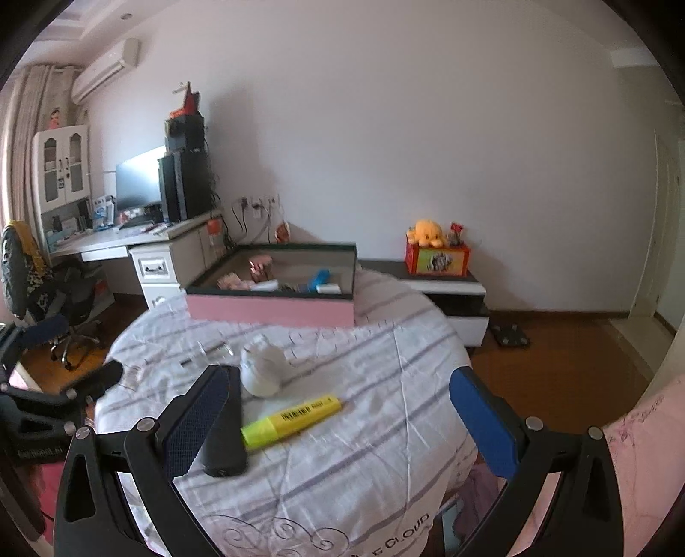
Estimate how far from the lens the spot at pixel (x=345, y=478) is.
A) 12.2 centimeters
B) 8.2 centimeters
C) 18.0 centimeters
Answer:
C) 18.0 centimeters
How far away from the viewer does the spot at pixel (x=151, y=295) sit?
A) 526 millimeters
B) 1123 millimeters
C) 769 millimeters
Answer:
B) 1123 millimeters
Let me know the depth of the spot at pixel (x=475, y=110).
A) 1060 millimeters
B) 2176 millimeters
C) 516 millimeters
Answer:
A) 1060 millimeters
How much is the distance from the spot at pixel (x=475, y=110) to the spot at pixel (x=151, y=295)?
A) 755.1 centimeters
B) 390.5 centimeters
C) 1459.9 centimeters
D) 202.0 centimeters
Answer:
D) 202.0 centimeters
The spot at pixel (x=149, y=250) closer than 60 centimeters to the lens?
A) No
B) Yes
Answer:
A) No
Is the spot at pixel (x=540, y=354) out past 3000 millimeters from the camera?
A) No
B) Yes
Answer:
A) No
